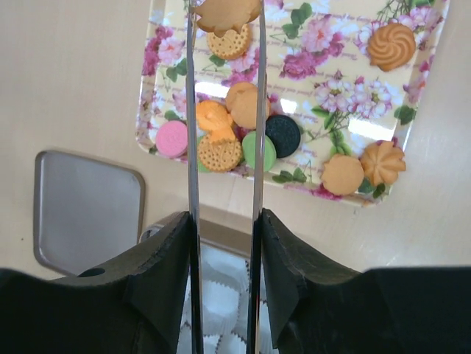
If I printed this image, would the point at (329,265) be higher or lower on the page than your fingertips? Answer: lower
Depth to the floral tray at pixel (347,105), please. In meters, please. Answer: approximately 0.291 m
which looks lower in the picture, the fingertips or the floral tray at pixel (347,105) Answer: the fingertips
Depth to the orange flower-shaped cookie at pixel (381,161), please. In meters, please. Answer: approximately 0.273 m
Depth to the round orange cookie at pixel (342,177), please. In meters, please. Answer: approximately 0.289 m
